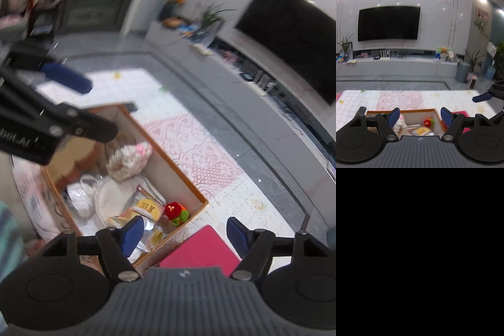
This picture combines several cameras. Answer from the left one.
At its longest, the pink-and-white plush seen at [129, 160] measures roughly 10 cm.
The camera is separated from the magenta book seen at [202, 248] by 30 cm.
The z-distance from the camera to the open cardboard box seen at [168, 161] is 39 cm.
